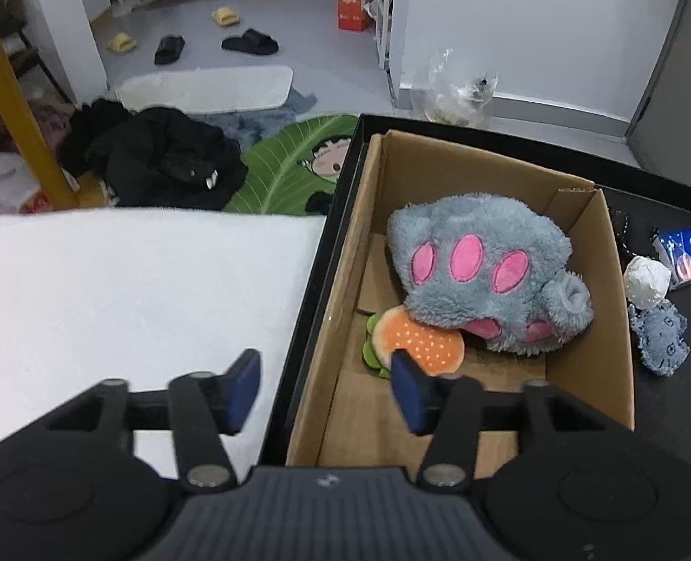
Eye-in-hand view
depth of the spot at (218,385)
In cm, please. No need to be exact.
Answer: 10 centimeters
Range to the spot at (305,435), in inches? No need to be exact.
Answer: 6 inches
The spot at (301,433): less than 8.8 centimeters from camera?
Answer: no
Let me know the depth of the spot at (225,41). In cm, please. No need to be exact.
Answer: 137 centimeters
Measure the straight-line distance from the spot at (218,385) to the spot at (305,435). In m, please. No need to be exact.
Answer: 0.06 meters
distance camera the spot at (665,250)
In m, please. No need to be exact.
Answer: 0.29 meters
